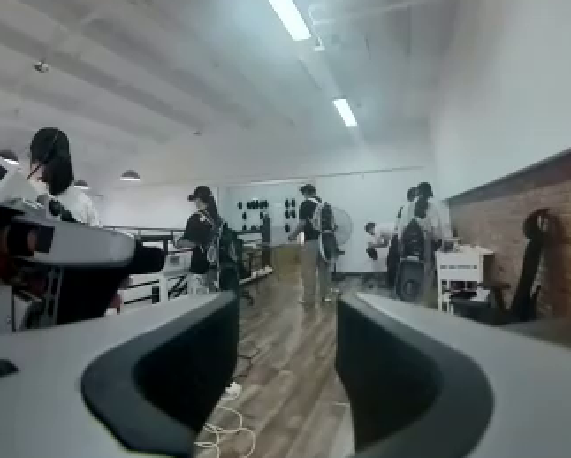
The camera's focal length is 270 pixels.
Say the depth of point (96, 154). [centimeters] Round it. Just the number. 519
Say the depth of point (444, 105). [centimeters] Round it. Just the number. 307
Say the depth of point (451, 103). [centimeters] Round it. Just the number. 269
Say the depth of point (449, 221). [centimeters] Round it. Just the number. 437
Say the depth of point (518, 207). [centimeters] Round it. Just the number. 171
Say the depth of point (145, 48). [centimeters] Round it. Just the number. 262
